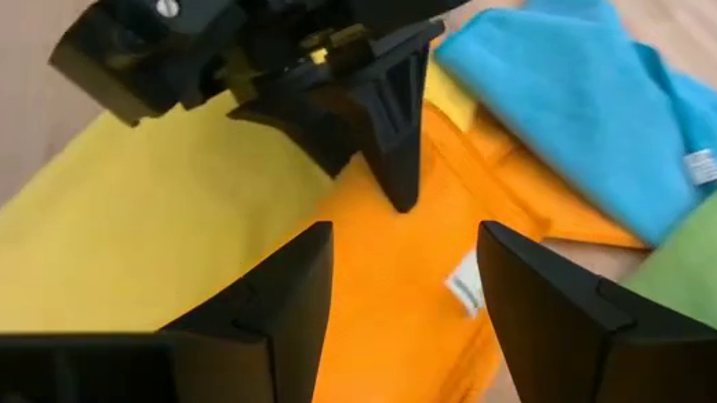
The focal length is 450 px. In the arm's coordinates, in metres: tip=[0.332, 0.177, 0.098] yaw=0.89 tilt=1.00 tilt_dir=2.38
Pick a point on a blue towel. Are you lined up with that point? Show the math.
Blue towel: at (636, 131)
Where the gripper would land if lowered straight down: (366, 349)
Offset right in the picture ≈ 0.170 m
Offset up in the picture ≈ 0.135 m
Picture right, in the arm's axes = (cos(yaw), sin(yaw)) = (cos(0.89), sin(0.89)) = (0.629, 0.777)
Picture up, in the arm's axes = (-sin(yaw), cos(yaw)) = (-0.777, 0.629)
Move = offset right × picture right + offset up × picture up = 0.170 × (0.629, 0.777) + 0.135 × (-0.777, 0.629) = (0.002, 0.217) m
New position = tip + move = (0.332, 0.177) + (0.002, 0.217) = (0.334, 0.394) m
Length of the move = √(0.002² + 0.217²) = 0.217 m
Lined up (within 0.02 m)? 0.217 ≥ 0.02, so no
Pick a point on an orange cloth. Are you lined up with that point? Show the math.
Orange cloth: at (411, 352)
Where the gripper would land if lowered straight down: (366, 349)
Offset right in the picture ≈ 0.021 m
Offset up in the picture ≈ 0.000 m
Picture right, in the arm's axes = (cos(yaw), sin(yaw)) = (cos(0.89), sin(0.89)) = (0.629, 0.777)
Picture up, in the arm's axes = (-sin(yaw), cos(yaw)) = (-0.777, 0.629)
Move = offset right × picture right + offset up × picture up = 0.021 × (0.629, 0.777) + 0.000 × (-0.777, 0.629) = (0.013, 0.016) m
New position = tip + move = (0.332, 0.177) + (0.013, 0.016) = (0.345, 0.193) m
Length of the move = √(0.013² + 0.016²) = 0.021 m
Lined up (within 0.02 m)? 0.021 ≥ 0.02, so no
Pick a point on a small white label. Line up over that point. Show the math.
Small white label: at (463, 282)
Where the gripper would land if lowered straight down: (366, 349)
Offset right in the picture ≈ 0.046 m
Offset up in the picture ≈ 0.031 m
Picture right, in the arm's axes = (cos(yaw), sin(yaw)) = (cos(0.89), sin(0.89)) = (0.629, 0.777)
Picture up, in the arm's axes = (-sin(yaw), cos(yaw)) = (-0.777, 0.629)
Move = offset right × picture right + offset up × picture up = 0.046 × (0.629, 0.777) + 0.031 × (-0.777, 0.629) = (0.005, 0.055) m
New position = tip + move = (0.332, 0.177) + (0.005, 0.055) = (0.337, 0.232) m
Length of the move = √(0.005² + 0.055²) = 0.055 m
Lined up already (within 0.02 m)? 0.055 ≥ 0.02, so no
